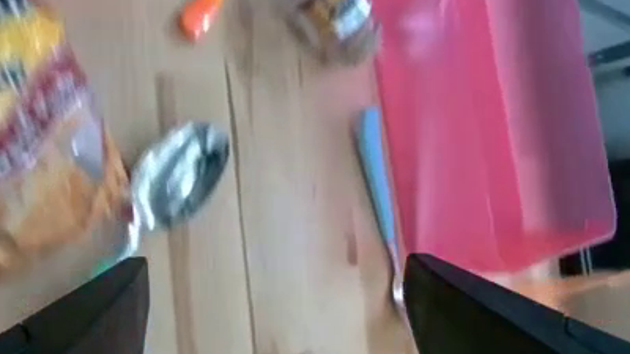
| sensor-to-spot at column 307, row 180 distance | 312 millimetres. |
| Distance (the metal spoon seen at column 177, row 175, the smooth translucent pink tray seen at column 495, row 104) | 333 millimetres. |
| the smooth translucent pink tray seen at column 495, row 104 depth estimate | 477 millimetres. |
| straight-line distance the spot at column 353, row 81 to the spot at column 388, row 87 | 26 millimetres. |
